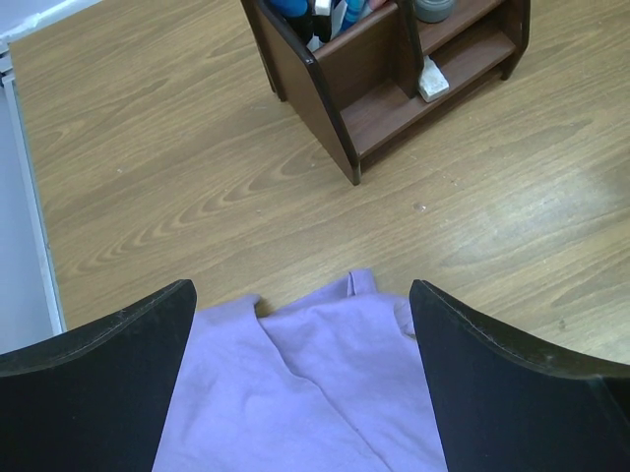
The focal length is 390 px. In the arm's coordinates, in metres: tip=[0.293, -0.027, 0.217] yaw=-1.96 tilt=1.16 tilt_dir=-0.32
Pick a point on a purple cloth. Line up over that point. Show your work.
Purple cloth: pixel (313, 385)
Going straight down, the gripper lands at: (340, 321)
Gap right in the image ≈ -0.024 m
Gap up in the image ≈ -0.050 m
Image right, in the arm's axes = (cos(yaw), sin(yaw)) = (cos(-1.96), sin(-1.96)) = (-0.379, -0.925)
Image up, in the arm's axes = (-sin(yaw), cos(yaw)) = (0.925, -0.379)
Move = gap right × image right + gap up × image up = -0.024 × (-0.379, -0.925) + (-0.050) × (0.925, -0.379) = (-0.037, 0.041) m
Target = tip + move = (0.293, -0.027) + (-0.037, 0.041) = (0.256, 0.014) m
Length of the move = √((-0.037)² + 0.041²) = 0.055 m
Lined up to begin with (within 0.02 m)? 0.055 ≥ 0.02, so no
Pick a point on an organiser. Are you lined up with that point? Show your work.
Organiser: pixel (350, 88)
Going straight down, the gripper lands at: (340, 321)
Gap right in the image ≈ 0.016 m
Gap up in the image ≈ 0.185 m
Image right, in the arm's axes = (cos(yaw), sin(yaw)) = (cos(-1.96), sin(-1.96)) = (-0.379, -0.925)
Image up, in the arm's axes = (-sin(yaw), cos(yaw)) = (0.925, -0.379)
Move = gap right × image right + gap up × image up = 0.016 × (-0.379, -0.925) + 0.185 × (0.925, -0.379) = (0.165, -0.085) m
Target = tip + move = (0.293, -0.027) + (0.165, -0.085) = (0.458, -0.112) m
Length of the move = √(0.165² + (-0.085)²) = 0.186 m
Lined up (within 0.02 m)? 0.186 ≥ 0.02, so no
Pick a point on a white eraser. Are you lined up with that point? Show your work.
White eraser: pixel (431, 84)
Going straight down, the gripper lands at: (340, 321)
Gap right in the image ≈ 0.082 m
Gap up in the image ≈ 0.189 m
Image right, in the arm's axes = (cos(yaw), sin(yaw)) = (cos(-1.96), sin(-1.96)) = (-0.379, -0.925)
Image up, in the arm's axes = (-sin(yaw), cos(yaw)) = (0.925, -0.379)
Move = gap right × image right + gap up × image up = 0.082 × (-0.379, -0.925) + 0.189 × (0.925, -0.379) = (0.144, -0.147) m
Target = tip + move = (0.293, -0.027) + (0.144, -0.147) = (0.437, -0.174) m
Length of the move = √(0.144² + (-0.147)²) = 0.206 m
Lined up (within 0.02 m)? 0.206 ≥ 0.02, so no
